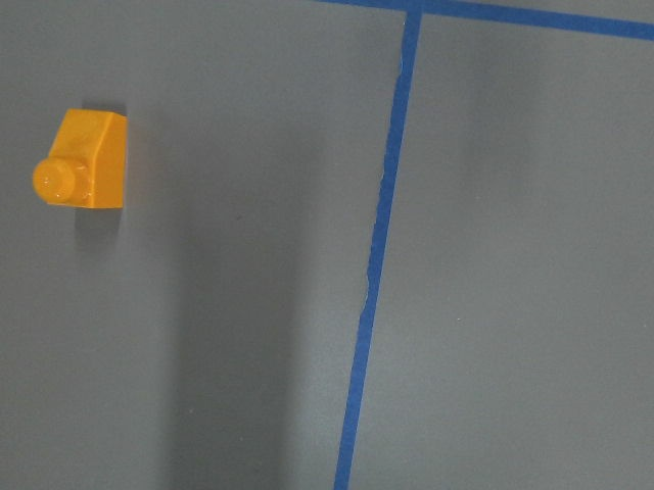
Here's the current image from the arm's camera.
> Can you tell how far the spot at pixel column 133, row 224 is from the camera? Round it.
13 in
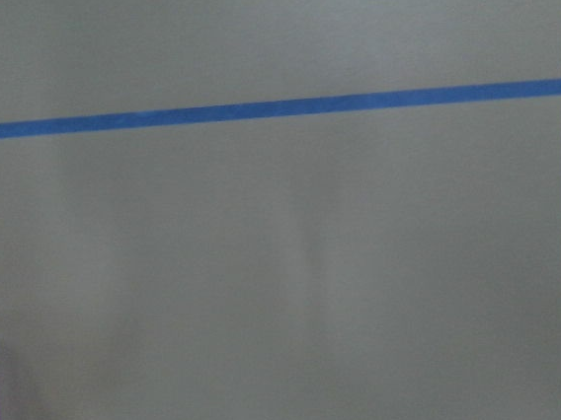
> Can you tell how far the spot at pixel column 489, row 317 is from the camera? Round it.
11 in
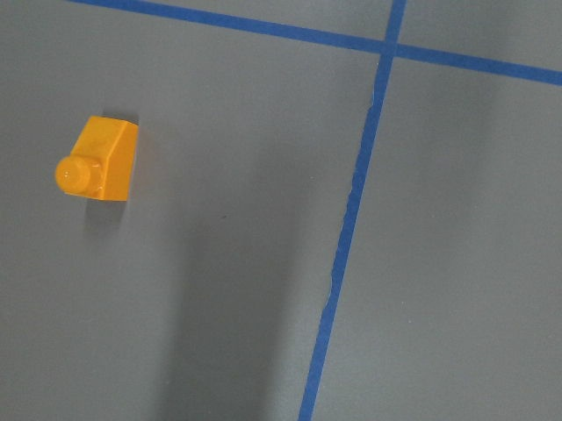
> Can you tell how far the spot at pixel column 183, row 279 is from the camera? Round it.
13 in
